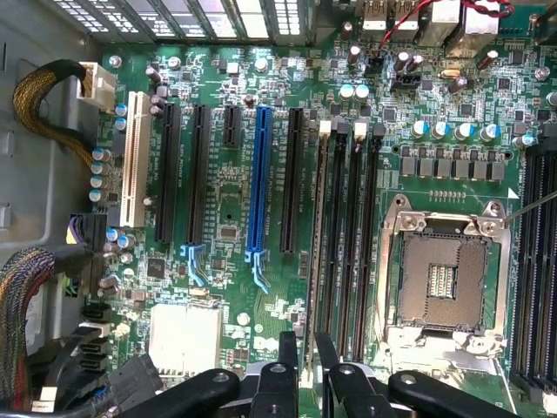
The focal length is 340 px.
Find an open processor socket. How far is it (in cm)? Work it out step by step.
Location: (439, 275)
Edges: (377, 280), (506, 288)
Span in pixels = √((506 - 377)² + (288 - 280)²) = 129 px
True span ≈ 7.8 cm
Depth = focal length × true span / span in pixels = 340 × 7.8 / 129 = 20.6 cm
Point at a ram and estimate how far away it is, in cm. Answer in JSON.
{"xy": [314, 262], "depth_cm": 21.6}
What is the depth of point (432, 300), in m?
0.210
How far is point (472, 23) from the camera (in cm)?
18.1
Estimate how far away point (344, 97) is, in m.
0.212
